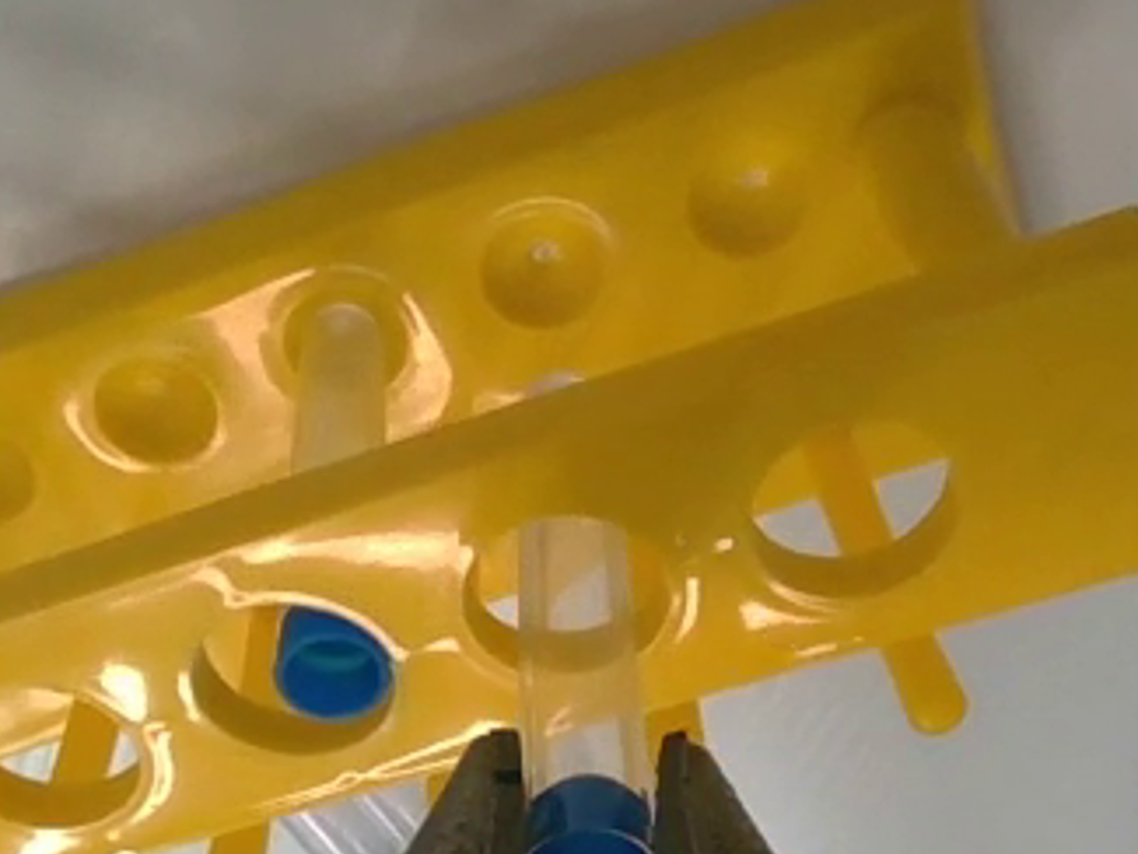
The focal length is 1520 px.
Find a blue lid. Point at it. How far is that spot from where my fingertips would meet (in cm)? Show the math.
Where the fingertips would meet: at (595, 764), depth ~ 14.9 cm
Blue lid: at (334, 663), depth ~ 16.3 cm
Ahead = object depth - fingertip depth = 16.3 - 14.9 = 1.4 cm
Right of the fingertips ~ -2.8 cm
Down from the fingertips ~ -0.9 cm
Total distance = sqrt(ahead**2 + right**2 + down**2) = sqrt(1.4**2 + (-2.8)**2 + (-0.9)**2) = 3.3 cm
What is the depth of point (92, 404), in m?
0.23
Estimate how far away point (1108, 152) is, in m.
0.23
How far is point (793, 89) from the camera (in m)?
0.21
